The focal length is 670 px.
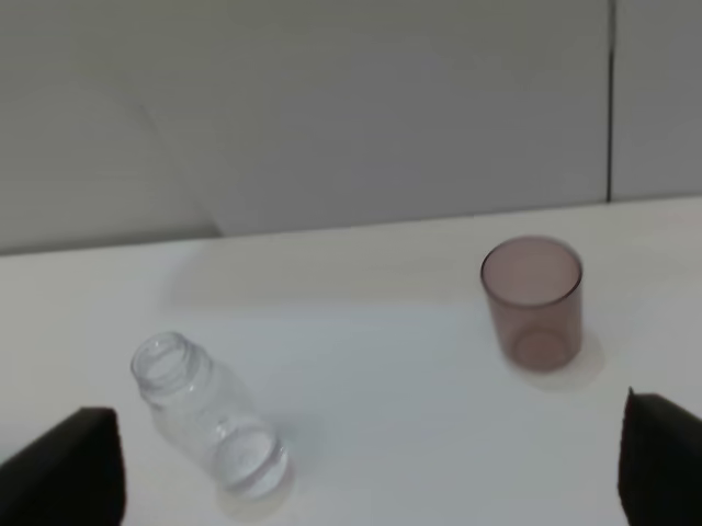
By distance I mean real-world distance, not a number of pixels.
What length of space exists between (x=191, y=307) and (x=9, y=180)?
25.8cm

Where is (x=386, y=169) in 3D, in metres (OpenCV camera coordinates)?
(0.033, -0.094, 0.657)

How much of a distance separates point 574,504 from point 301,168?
1.282 ft

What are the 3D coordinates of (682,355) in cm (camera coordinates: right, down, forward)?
(25.3, 7.0, 51.8)

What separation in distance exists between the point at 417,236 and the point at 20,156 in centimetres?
41.9

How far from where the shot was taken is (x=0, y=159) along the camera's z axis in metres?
0.705

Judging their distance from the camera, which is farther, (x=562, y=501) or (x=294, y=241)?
(x=294, y=241)

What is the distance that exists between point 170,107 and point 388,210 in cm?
23.7

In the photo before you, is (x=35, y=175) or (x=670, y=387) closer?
(x=670, y=387)

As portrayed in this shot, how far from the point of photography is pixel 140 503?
1.723ft

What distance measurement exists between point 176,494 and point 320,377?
14.6 cm

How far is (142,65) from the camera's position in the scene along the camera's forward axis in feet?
1.954

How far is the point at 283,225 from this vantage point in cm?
73.0

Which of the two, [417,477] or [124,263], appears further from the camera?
[124,263]

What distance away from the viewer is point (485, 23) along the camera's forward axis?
529 mm

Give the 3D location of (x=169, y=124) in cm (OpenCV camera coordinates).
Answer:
(-17.6, -13.4, 64.4)

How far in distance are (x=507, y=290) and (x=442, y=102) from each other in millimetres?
180

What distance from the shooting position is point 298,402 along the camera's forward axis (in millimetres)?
559

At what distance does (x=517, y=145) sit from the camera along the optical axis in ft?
2.023

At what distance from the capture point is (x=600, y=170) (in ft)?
2.061

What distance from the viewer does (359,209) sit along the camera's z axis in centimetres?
70.3
